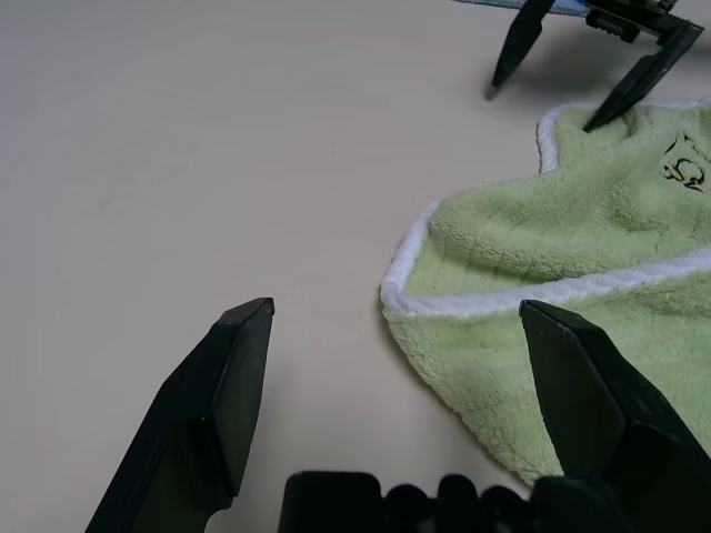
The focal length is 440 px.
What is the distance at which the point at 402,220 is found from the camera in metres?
0.252

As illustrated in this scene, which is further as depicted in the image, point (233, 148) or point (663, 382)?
point (233, 148)

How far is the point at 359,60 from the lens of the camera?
1.279 ft

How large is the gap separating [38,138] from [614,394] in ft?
1.399

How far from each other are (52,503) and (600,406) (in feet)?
0.650

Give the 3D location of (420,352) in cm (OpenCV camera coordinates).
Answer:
(2.8, 3.5, 18.9)

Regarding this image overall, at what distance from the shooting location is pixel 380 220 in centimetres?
25.4

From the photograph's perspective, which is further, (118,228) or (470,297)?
(118,228)

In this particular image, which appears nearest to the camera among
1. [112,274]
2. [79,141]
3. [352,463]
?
[352,463]

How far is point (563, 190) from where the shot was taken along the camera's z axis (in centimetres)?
23.9

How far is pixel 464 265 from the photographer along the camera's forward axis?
8.65 inches

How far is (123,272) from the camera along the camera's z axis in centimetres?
24.6

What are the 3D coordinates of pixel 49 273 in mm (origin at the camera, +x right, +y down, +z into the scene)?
(-177, 2, 250)

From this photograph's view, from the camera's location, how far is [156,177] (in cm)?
30.1

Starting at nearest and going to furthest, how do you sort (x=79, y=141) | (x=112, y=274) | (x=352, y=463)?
(x=352, y=463) < (x=112, y=274) < (x=79, y=141)

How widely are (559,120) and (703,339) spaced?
6.84 inches

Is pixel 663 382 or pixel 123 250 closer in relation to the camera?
pixel 663 382

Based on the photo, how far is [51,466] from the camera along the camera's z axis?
179 mm

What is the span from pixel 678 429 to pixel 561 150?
24.6 cm

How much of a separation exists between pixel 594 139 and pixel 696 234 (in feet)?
0.297

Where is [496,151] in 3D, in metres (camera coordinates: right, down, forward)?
(0.092, -0.078, 0.287)

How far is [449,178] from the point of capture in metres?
0.273

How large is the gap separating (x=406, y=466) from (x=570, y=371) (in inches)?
3.82
